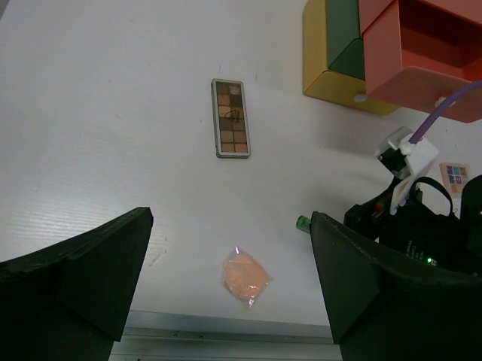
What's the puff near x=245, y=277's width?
6.4 cm
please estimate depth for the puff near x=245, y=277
39.5 cm
